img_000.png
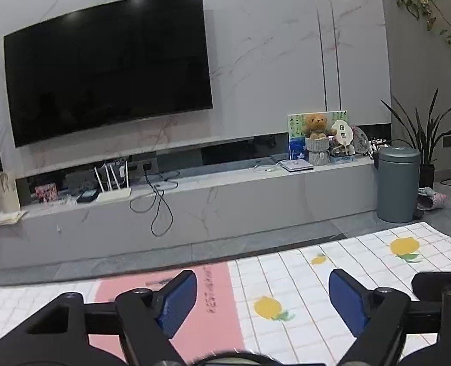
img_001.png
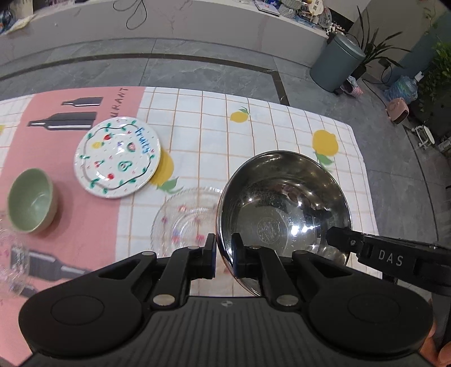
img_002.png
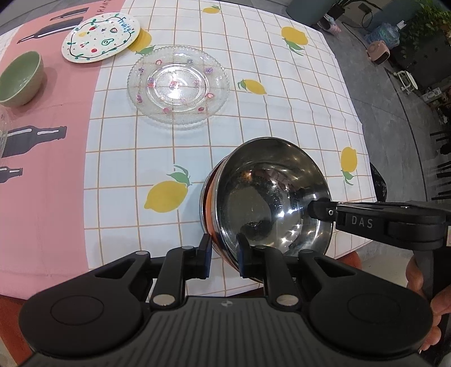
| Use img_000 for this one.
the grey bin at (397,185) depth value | 5.1 feet |
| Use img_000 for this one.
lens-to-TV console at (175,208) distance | 5.5 feet |
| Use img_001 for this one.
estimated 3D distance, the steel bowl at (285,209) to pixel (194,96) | 1.0 feet |
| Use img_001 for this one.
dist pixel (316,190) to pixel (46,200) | 1.2 feet |
